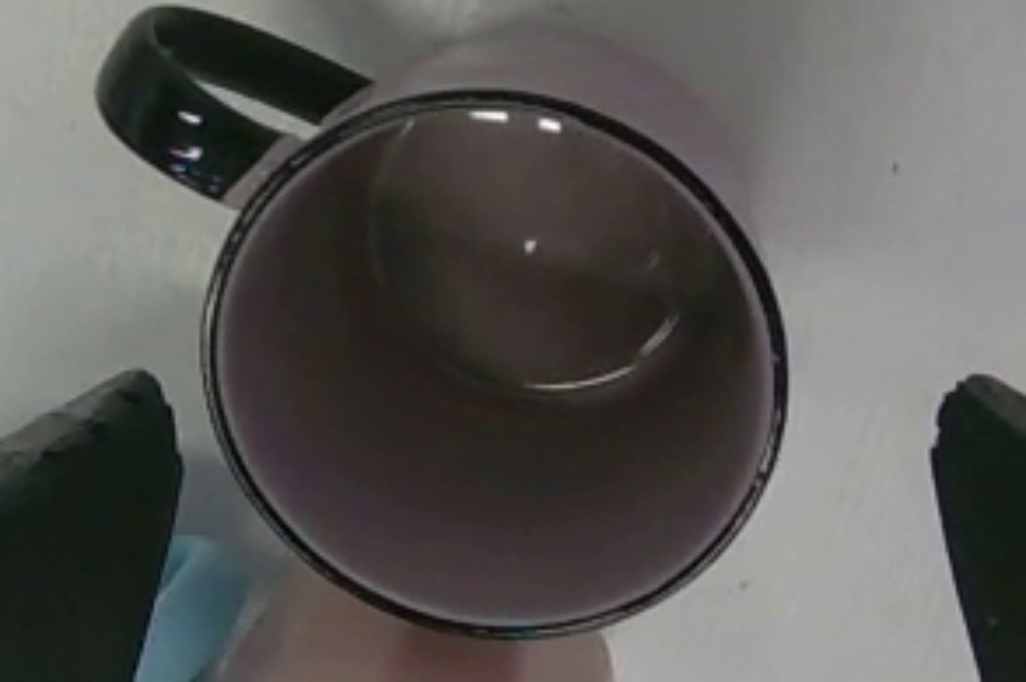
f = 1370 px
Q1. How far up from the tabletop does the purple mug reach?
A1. Its top is 8.6 cm up.

